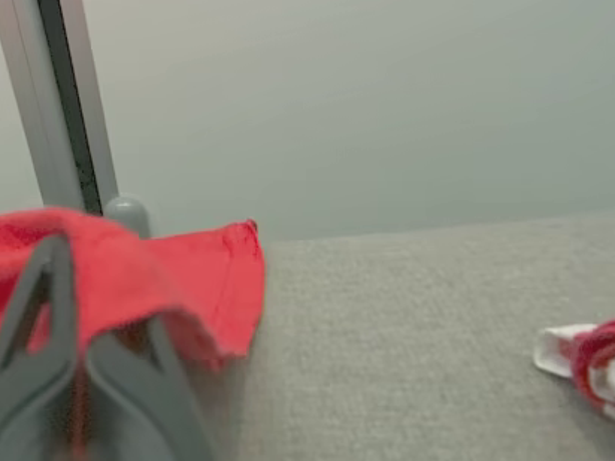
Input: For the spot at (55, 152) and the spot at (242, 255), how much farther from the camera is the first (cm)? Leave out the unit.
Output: 26.2
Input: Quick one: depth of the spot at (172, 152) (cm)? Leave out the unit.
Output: 63.3
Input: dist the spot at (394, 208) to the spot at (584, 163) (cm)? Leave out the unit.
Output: 15.0
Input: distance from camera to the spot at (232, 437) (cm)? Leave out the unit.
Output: 24.3
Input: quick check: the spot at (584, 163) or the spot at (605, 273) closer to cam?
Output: spot at (605, 273)
